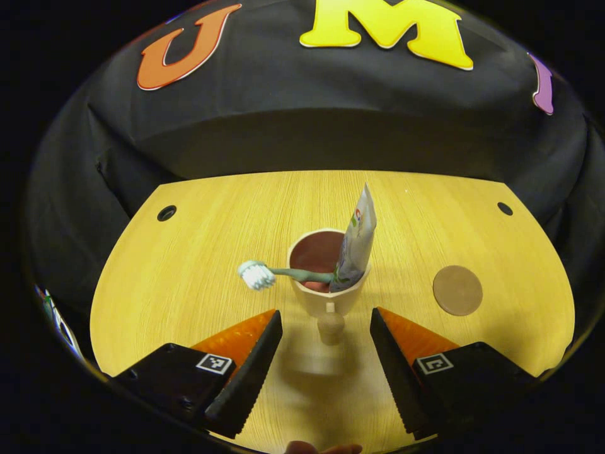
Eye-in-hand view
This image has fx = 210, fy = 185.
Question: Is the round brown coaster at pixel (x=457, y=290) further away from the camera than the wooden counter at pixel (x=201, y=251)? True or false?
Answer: False.

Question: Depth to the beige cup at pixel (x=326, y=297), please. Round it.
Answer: That's 14 cm.

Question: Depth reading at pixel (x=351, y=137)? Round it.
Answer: Roughly 34 cm from the viewpoint.

